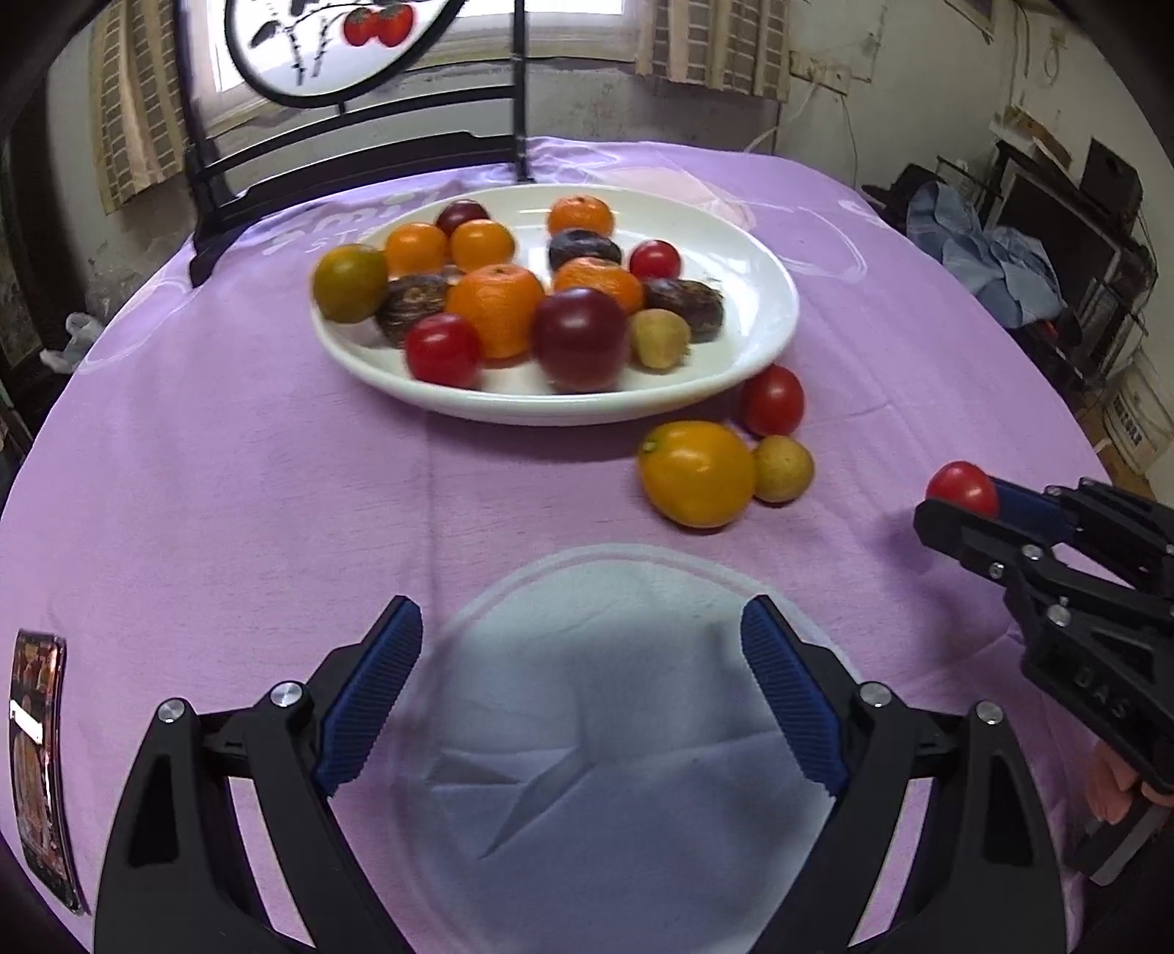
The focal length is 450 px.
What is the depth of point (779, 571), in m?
0.149
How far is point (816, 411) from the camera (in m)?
0.199
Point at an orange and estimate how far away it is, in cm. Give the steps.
Location: (695, 465)
Edges: (696, 421), (696, 528)
Size in pixels = 528 - 421 = 107 px
Actual size ~ 3.5 cm
Distance = focal length * actual size / size in pixels = 450 * 3.5 / 107 = 14.7 cm
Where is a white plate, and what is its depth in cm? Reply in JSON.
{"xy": [719, 253], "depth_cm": 25.9}
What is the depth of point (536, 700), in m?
0.123
